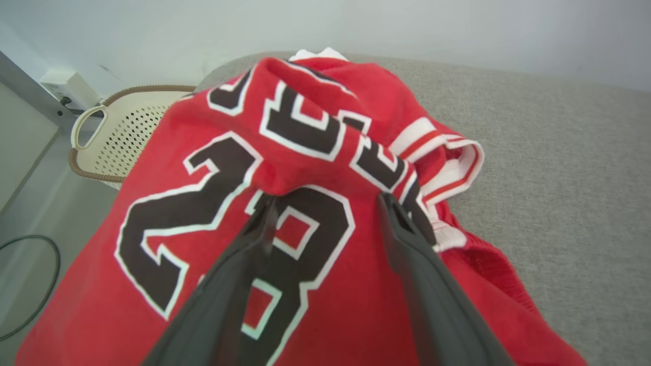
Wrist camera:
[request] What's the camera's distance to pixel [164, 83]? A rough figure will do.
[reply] 0.44 m
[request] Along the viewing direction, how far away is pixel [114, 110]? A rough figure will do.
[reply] 0.48 m
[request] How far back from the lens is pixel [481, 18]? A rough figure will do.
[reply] 0.29 m
